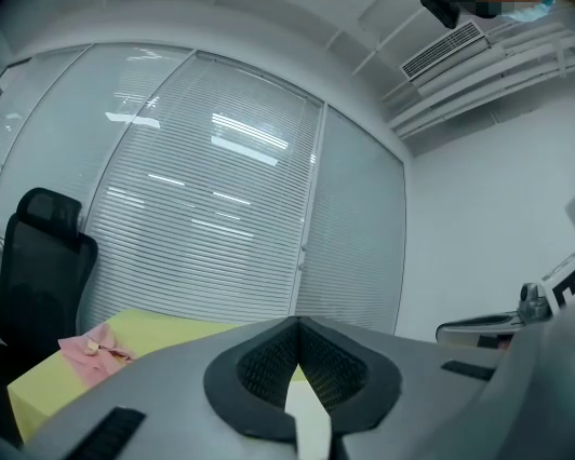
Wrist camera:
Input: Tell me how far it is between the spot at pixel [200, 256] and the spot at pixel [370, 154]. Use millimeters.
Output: 1479
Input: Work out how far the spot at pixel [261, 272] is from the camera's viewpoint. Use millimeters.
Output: 757
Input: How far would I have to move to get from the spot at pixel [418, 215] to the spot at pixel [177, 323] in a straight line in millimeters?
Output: 1996
